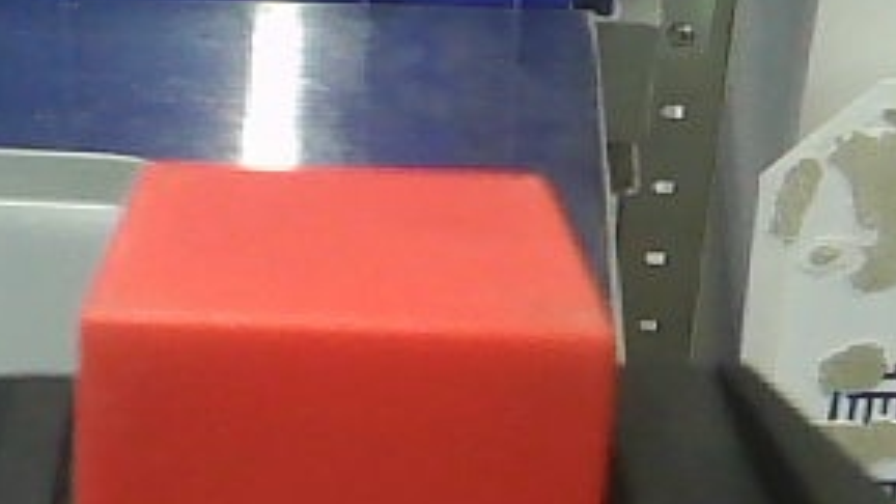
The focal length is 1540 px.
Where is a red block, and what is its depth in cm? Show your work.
Pixel: (346, 396)
Edge pixels: (74, 467), (603, 490)
Size in pixels = sqrt((603 - 74)**2 + (490 - 467)**2) = 529 px
Real size ~ 3.3 cm
Depth = focal length * real size / size in pixels = 1540 * 3.3 / 529 = 9.6 cm
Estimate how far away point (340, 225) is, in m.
0.10
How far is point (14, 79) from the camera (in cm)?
61.5
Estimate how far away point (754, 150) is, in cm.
98.5
